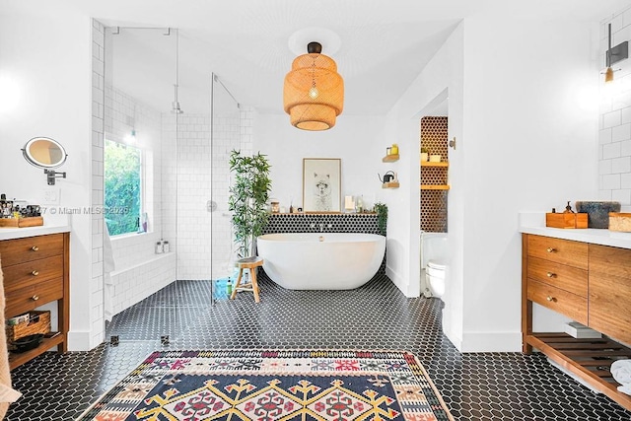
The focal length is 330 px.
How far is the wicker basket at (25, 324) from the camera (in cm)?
234.4
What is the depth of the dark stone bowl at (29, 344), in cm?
223.2
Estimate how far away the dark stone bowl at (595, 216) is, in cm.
239.8
